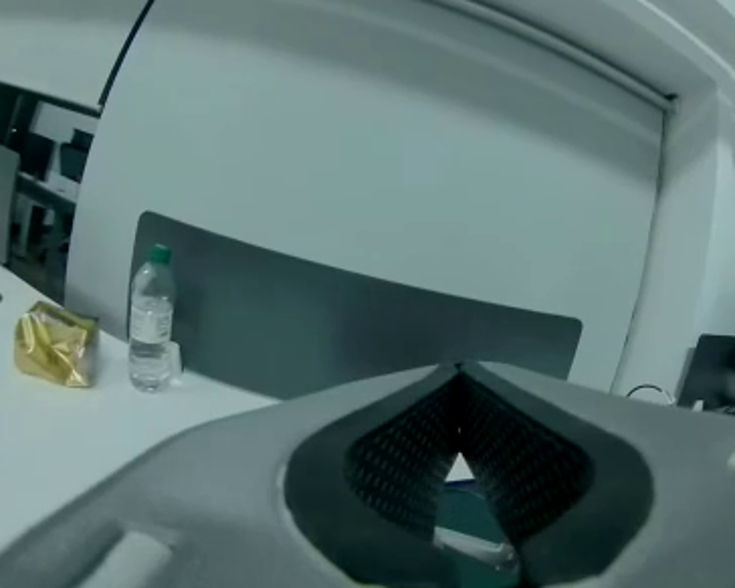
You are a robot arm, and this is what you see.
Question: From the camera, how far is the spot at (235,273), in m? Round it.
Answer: Around 0.50m

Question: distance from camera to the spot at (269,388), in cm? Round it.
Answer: Around 55cm

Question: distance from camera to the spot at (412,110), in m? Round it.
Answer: Around 0.68m

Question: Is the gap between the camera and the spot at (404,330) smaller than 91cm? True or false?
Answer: True

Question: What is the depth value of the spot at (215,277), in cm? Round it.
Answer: Around 51cm

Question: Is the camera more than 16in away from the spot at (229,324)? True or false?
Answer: True

